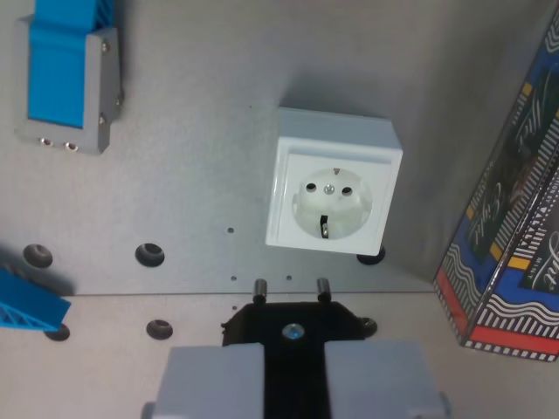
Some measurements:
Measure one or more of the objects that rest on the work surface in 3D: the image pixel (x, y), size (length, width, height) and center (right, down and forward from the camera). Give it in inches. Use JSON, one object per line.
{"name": "white power socket", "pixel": [334, 175], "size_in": [2.4, 2.4, 2.0], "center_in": [1.0, -0.7, 11.1]}

